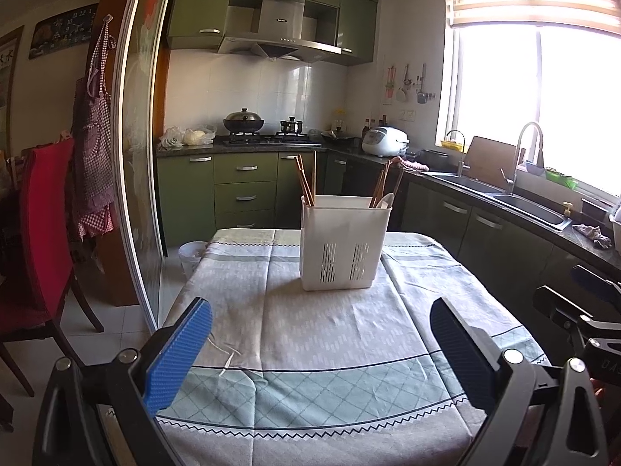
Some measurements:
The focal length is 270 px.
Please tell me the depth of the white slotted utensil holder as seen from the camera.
43.1 centimeters
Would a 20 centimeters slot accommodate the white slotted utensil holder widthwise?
yes
